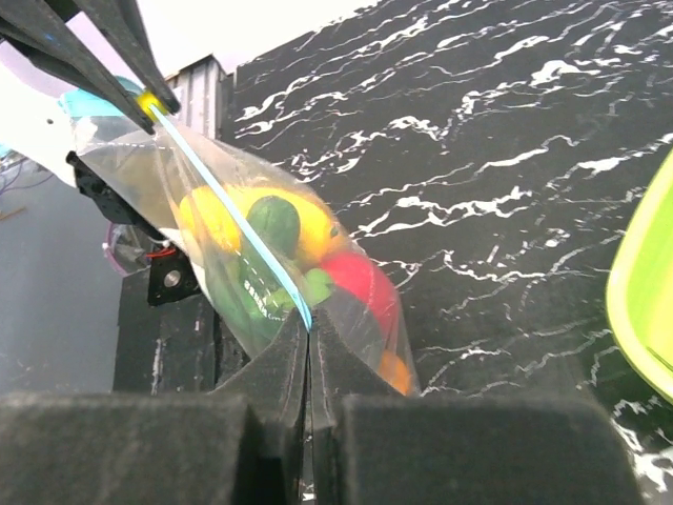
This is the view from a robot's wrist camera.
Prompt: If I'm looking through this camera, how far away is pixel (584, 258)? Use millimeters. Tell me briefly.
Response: Close to 354 mm.

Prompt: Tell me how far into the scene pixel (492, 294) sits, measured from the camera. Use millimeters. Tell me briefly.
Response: Roughly 366 mm from the viewpoint.

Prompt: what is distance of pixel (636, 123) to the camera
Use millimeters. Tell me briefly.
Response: Depth: 396 mm.

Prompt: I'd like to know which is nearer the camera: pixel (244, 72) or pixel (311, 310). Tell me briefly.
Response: Closer: pixel (311, 310)

